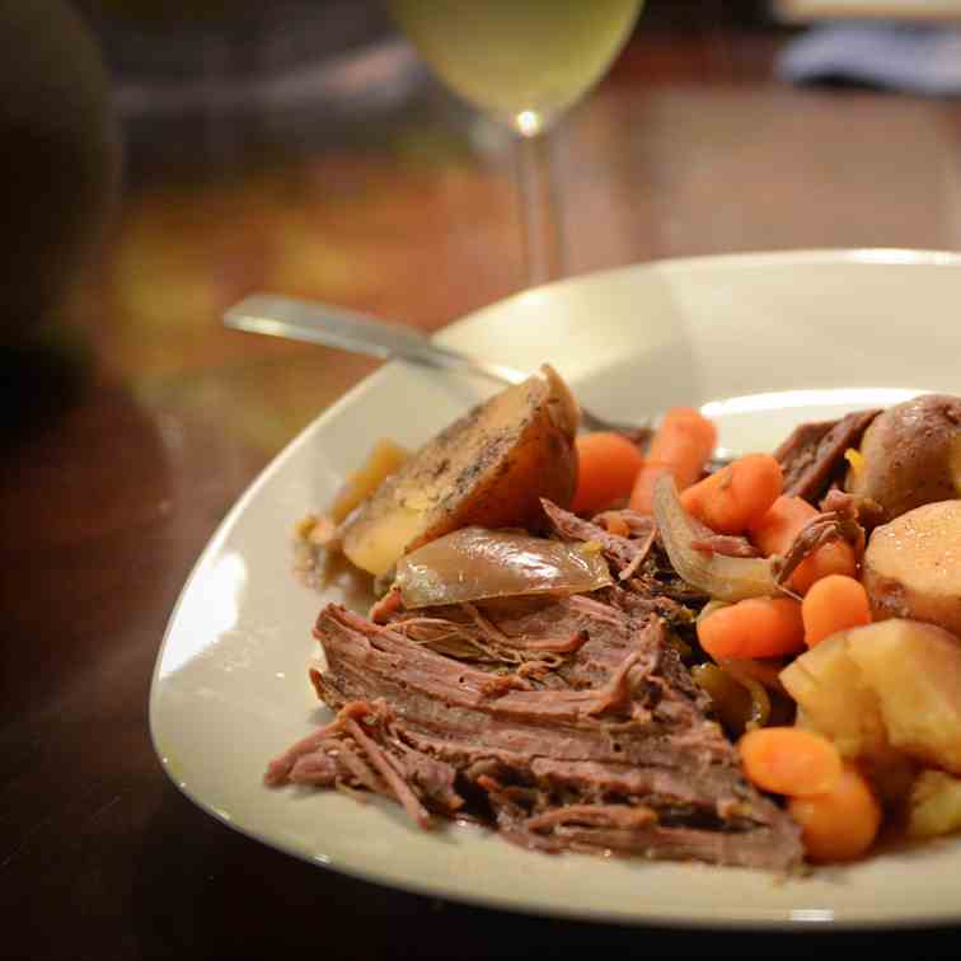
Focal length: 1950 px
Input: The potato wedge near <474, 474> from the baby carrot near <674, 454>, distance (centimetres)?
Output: 6.0
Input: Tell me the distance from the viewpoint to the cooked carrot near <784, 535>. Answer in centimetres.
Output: 43.1
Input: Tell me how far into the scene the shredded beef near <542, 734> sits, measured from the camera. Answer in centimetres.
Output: 39.2
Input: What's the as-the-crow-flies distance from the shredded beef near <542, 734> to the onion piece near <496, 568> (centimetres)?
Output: 4.6
